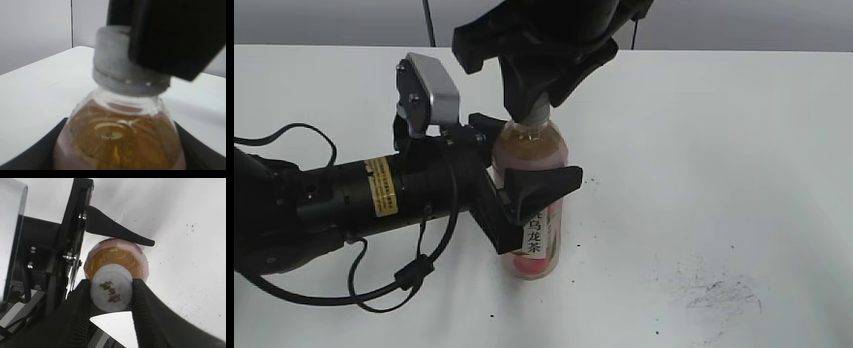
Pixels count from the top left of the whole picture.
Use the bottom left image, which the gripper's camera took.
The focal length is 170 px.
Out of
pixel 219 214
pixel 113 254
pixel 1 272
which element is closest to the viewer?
pixel 1 272

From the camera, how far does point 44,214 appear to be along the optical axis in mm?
326

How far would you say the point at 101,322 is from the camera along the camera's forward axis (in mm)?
349

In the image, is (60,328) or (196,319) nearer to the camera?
(60,328)

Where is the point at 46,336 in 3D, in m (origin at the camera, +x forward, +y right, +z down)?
(0.061, -0.024, 0.028)

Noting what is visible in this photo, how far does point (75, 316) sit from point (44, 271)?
7.0 centimetres

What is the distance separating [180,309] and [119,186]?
252 mm

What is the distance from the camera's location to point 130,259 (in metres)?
0.149

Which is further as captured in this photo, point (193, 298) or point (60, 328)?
point (193, 298)

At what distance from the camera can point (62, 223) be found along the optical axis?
15.0 centimetres

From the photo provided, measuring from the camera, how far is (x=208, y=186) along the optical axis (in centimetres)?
29.1

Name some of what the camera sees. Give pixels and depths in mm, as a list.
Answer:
- cap [111,292]: 108 mm

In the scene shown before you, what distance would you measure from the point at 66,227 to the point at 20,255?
0.137ft

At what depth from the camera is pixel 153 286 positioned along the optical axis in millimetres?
327

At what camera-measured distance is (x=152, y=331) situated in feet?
0.223

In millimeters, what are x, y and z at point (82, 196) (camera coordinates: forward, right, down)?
(164, -29, -56)

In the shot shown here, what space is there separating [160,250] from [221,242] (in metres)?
0.103

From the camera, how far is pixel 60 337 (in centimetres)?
6.0
